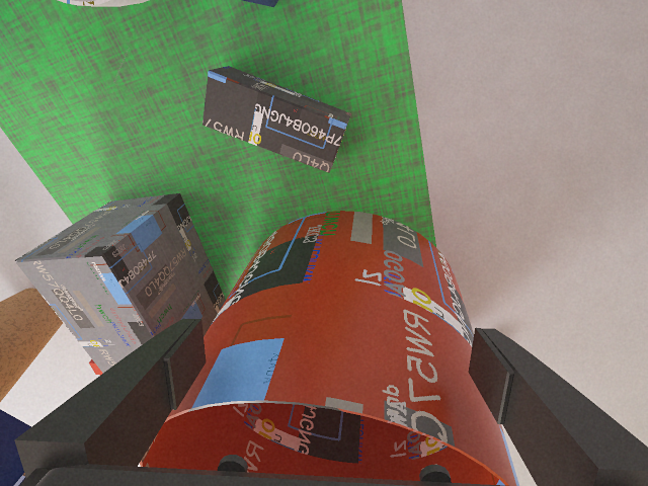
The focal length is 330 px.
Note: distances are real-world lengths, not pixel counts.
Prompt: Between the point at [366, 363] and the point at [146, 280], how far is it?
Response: 130 mm

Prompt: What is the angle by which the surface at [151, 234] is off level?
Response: 90 deg

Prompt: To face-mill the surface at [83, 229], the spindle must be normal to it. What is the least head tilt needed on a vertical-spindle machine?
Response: 90 deg

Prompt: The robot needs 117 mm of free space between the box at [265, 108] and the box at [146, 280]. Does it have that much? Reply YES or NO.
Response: NO

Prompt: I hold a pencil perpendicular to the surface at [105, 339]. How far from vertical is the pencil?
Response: 0 deg

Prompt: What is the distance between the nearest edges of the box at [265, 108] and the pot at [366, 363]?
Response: 32 mm

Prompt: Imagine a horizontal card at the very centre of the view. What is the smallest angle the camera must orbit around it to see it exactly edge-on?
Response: 56 deg

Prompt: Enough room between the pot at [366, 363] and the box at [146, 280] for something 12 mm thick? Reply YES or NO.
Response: YES

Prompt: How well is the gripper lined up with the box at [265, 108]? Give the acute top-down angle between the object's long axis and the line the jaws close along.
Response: 19 deg

